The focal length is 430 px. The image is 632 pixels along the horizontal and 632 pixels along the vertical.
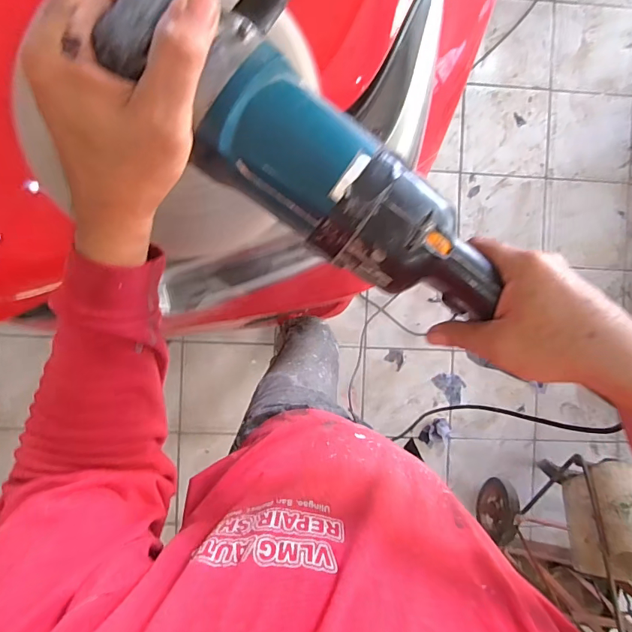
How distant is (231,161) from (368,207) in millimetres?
94

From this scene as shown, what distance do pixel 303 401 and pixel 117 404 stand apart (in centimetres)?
35.0

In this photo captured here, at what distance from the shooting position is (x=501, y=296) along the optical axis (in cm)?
29.4

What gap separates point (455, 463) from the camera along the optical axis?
4.815 feet

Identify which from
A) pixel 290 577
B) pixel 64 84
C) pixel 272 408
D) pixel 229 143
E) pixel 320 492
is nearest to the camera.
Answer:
pixel 64 84

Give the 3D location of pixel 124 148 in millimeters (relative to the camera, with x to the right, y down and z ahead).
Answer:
(-97, -85, 220)

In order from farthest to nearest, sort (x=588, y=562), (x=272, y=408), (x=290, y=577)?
1. (x=588, y=562)
2. (x=272, y=408)
3. (x=290, y=577)

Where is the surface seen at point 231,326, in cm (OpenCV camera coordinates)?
(-27.5, 3.5, 140.5)

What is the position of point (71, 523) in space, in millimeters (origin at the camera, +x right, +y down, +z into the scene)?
(-152, 129, 268)

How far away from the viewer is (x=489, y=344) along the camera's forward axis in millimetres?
299

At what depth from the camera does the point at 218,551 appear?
268 mm

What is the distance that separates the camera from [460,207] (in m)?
1.459

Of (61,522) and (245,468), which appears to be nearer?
(61,522)

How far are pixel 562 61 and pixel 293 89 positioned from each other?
1612mm

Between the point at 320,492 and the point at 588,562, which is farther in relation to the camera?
the point at 588,562

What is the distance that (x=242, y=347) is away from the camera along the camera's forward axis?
1415mm

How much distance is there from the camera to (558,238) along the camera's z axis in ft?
4.826

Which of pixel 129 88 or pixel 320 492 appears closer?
pixel 129 88

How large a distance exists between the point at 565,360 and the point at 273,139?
0.231 metres

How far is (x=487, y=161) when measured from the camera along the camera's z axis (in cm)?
145.2

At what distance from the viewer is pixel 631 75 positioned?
1.459m

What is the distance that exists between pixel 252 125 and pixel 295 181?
0.043 meters

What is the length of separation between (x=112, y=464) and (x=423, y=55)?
51.8 centimetres
